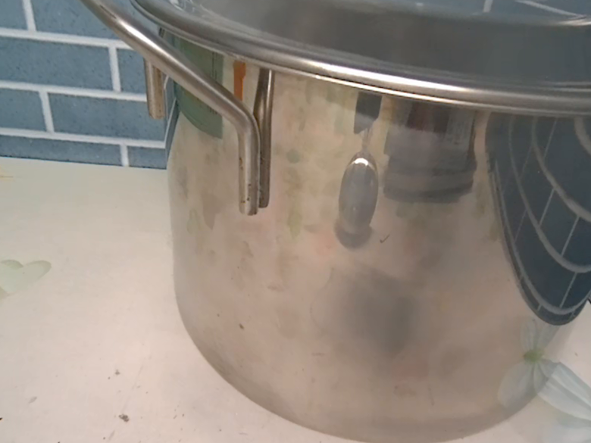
For this image, is the spot at pixel (161, 50) less than 10 cm away from the camera?
Answer:
No.
As seen in the photo, which lies farther from the camera: the spot at pixel (184, 301) or the spot at pixel (207, 205)?
Answer:
spot at pixel (184, 301)
Calculate the distance from the spot at pixel (161, 50) to the spot at pixel (410, 434). Answer in centimeters.
Answer:
18.9
Please report the distance between the lens and the spot at pixel (223, 291). Answer in centimeters.
Answer:
23.8
Please tell me the depth of the spot at pixel (142, 439) as seen from the camera. Answer in centimeters.
Answer:
23.8
Has the spot at pixel (378, 339) got more than 12 cm of space between it and the camera?
Answer:
Yes.
How far away from the viewer does the spot at pixel (410, 434) sit? Answer in centimeters.
Answer:
23.6
